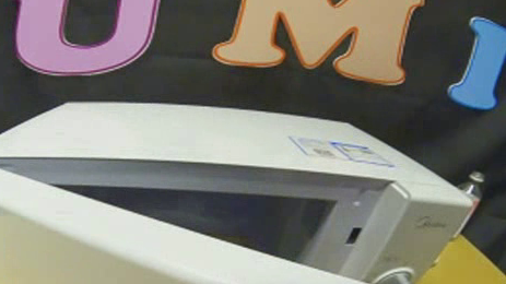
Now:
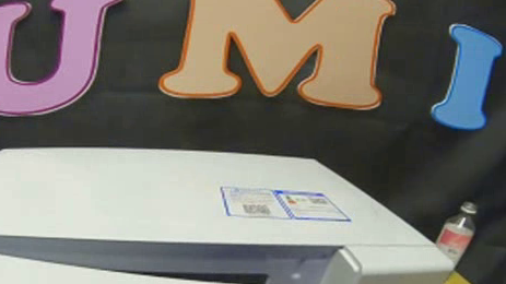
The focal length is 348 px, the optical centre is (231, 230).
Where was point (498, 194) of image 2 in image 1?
[504, 170]
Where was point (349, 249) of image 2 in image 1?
[398, 183]
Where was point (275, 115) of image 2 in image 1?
[312, 85]
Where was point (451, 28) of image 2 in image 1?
[472, 21]
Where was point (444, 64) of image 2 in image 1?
[463, 51]
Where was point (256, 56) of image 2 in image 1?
[300, 33]
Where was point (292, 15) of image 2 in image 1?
[333, 0]
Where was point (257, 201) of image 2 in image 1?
[321, 147]
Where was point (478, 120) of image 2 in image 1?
[489, 102]
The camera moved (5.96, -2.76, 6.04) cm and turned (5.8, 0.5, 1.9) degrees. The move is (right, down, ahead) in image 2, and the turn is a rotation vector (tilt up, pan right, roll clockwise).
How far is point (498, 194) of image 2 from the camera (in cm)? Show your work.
Same point in image 1: (504, 170)
Lens distortion: too large to triangulate
Depth by eye ≈ 51.5 cm
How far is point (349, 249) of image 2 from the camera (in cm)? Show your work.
Same point in image 1: (398, 183)
Lens distortion: too large to triangulate
Depth by eye ≈ 18.3 cm
